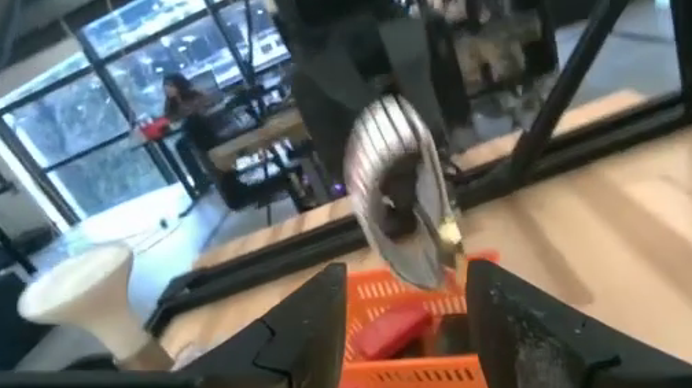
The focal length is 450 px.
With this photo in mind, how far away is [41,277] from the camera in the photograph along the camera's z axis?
38.8 centimetres

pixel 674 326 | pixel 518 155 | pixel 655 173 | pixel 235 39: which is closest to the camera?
pixel 674 326

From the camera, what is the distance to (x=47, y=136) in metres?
4.519

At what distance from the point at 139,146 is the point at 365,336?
4.605 m

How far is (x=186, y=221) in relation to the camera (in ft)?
13.098

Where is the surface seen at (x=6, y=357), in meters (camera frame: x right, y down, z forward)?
(-2.119, 1.023, 2.851)

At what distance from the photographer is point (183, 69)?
4.287m

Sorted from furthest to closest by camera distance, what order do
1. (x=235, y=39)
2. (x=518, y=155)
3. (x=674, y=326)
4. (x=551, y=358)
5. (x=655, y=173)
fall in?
(x=235, y=39)
(x=518, y=155)
(x=655, y=173)
(x=674, y=326)
(x=551, y=358)

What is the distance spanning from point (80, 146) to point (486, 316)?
5.207 metres

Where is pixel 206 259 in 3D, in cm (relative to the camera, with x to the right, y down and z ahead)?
(-22.4, 10.7, 72.8)

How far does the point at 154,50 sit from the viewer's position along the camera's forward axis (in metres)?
4.236

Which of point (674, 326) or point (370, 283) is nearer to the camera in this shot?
point (674, 326)

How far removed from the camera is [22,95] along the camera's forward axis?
14.419 ft

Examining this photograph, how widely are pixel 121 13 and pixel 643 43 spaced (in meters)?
4.341

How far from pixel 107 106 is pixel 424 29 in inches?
191.59

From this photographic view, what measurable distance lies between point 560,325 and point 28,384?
0.068m

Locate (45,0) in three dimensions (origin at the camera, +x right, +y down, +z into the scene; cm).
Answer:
(-265.9, -171.8, 411.5)

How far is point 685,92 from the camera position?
1.588 ft

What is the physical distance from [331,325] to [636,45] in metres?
3.910

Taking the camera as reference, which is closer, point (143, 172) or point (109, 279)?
point (109, 279)

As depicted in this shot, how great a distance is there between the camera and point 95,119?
175.45 inches

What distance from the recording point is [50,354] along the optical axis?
9.216ft

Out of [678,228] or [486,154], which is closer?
[678,228]
